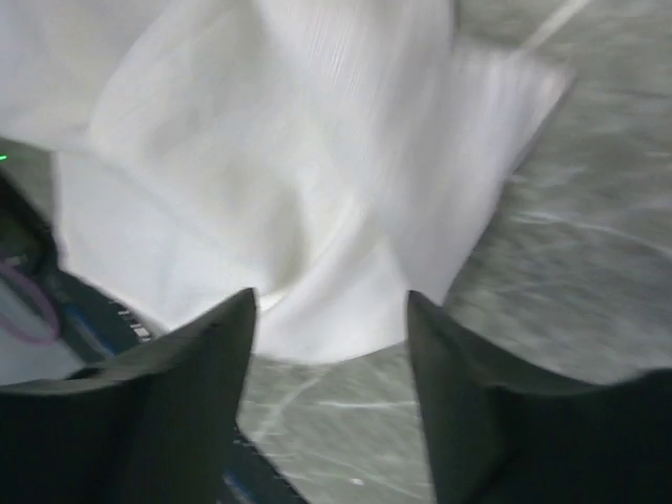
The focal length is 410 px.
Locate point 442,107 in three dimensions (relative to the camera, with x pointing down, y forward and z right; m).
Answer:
(-0.066, 0.190, 0.045)

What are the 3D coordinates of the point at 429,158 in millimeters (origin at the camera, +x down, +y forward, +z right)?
(-44, 199, 41)

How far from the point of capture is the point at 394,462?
0.31 m

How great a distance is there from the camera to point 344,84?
0.635ft

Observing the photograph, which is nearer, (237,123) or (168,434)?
(168,434)

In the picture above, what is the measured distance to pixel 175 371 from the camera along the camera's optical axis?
8.5 cm

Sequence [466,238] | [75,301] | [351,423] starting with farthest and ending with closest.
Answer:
[75,301], [351,423], [466,238]

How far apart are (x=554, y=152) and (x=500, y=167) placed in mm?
23

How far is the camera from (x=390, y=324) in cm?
25.2

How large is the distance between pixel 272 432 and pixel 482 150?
0.29 metres

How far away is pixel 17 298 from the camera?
42.1 cm

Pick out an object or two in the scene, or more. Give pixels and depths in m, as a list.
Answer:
- napkin (295, 158): 0.230 m

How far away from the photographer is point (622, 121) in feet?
0.55

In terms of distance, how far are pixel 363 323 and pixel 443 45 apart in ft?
0.53

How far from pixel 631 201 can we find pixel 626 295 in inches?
1.86

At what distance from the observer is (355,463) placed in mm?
325

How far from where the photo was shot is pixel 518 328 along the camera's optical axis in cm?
22.3
